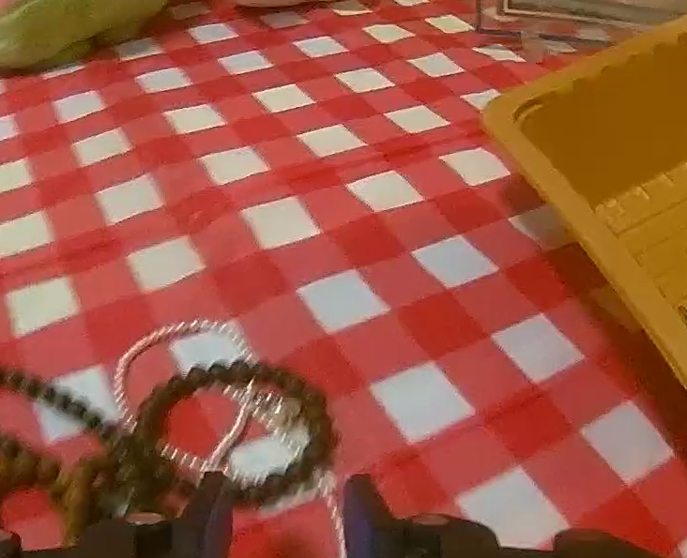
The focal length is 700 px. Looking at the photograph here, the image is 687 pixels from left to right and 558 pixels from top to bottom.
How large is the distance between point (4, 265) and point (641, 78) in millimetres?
294

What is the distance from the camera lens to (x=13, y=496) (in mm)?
195

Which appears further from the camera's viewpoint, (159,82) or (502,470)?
(159,82)

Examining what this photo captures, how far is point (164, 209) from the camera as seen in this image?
30.8 centimetres

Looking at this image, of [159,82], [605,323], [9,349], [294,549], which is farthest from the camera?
[159,82]

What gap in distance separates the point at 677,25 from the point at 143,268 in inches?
10.50

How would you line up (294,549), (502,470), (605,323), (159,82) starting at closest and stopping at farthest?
(294,549), (502,470), (605,323), (159,82)

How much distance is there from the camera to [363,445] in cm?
21.9

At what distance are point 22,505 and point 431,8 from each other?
0.45 metres

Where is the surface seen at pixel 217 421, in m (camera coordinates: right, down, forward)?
(-0.042, 0.047, 0.225)

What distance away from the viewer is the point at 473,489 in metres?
0.21

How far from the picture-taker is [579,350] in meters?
0.26

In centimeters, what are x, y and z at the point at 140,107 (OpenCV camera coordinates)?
(-11.3, -9.8, 37.6)

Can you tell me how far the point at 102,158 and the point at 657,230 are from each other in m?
0.27

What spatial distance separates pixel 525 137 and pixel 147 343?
0.17m

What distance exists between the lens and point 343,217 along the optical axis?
30.7 centimetres

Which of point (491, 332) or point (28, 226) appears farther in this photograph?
point (28, 226)

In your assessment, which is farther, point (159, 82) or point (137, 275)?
point (159, 82)

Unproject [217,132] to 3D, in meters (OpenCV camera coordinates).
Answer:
(-0.065, -0.077, 0.357)

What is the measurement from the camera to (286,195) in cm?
31.5

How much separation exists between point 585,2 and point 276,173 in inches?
10.76

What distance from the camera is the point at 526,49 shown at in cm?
45.0

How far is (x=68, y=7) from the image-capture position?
37.9 cm
